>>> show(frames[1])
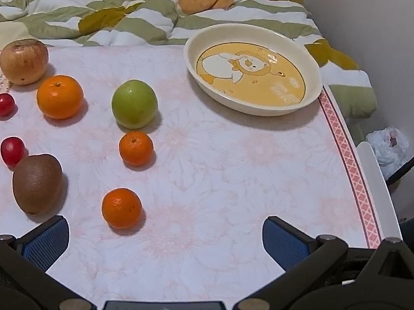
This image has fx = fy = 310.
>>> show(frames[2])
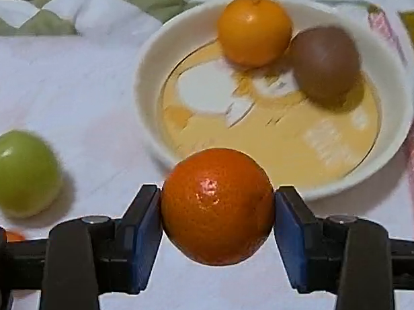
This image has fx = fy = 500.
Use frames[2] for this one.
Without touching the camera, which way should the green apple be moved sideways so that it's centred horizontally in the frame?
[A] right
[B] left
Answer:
A
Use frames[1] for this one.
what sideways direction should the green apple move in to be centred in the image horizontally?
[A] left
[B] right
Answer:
B
